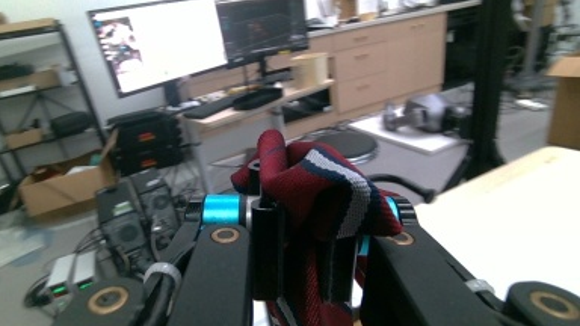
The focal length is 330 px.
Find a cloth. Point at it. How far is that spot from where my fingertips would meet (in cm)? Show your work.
Where the fingertips would meet: pixel (287, 190), depth: about 11.4 cm
Cloth: pixel (334, 202), depth: about 7.4 cm
Forward = object depth - fingertip depth = 7.4 - 11.4 = -4.0 cm
Right of the fingertips: about 0.7 cm
Down from the fingertips: about 0.0 cm
Straight-line distance = sqrt(forward^2 + right^2 + down^2) = sqrt((-4.0)^2 + 0.7^2 + 0.0^2) = 4.1 cm
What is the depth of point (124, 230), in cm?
137.5
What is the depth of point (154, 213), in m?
1.615
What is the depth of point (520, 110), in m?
2.581
